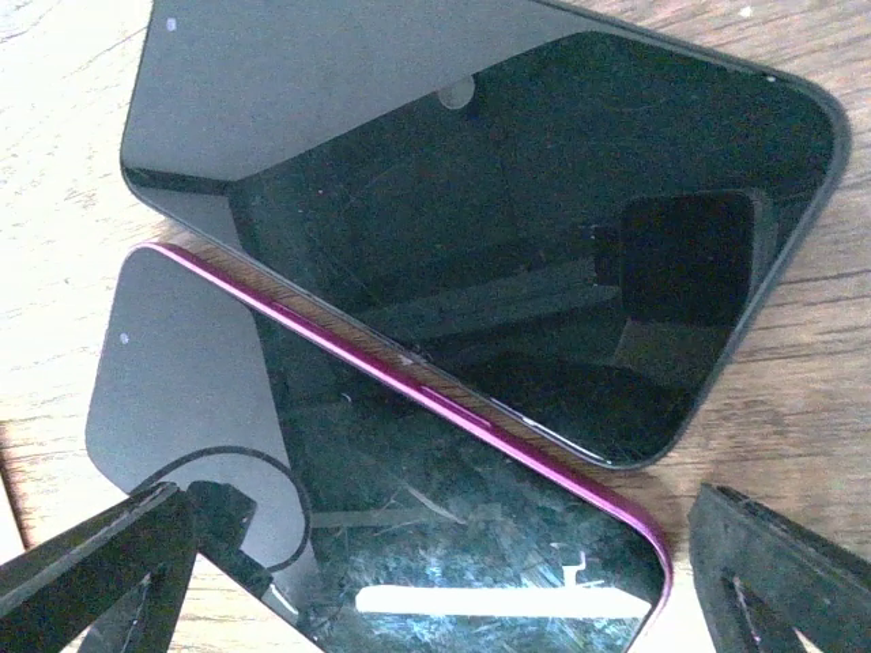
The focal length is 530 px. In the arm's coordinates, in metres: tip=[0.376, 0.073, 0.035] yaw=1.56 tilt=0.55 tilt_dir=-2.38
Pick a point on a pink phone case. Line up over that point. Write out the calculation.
Pink phone case: at (594, 493)
Spot straight below the gripper: (470, 490)
Offset right in the picture: about 0.025 m
Offset up in the picture: about 0.003 m
Picture right, in the arm's axes = (cos(yaw), sin(yaw)) = (cos(1.56), sin(1.56)) = (0.011, 1.000)
Picture up, in the arm's axes = (-sin(yaw), cos(yaw)) = (-1.000, 0.011)
Move = offset right * picture right + offset up * picture up = 0.025 * (0.011, 1.000) + 0.003 * (-1.000, 0.011) = (-0.003, 0.025) m
Target = tip + move = (0.376, 0.073) + (-0.003, 0.025) = (0.373, 0.098) m
Distance to move = sqrt((-0.003)^2 + 0.025^2) = 0.025 m
Already lined up (within 0.02 m)? 0.025 >= 0.02, so no
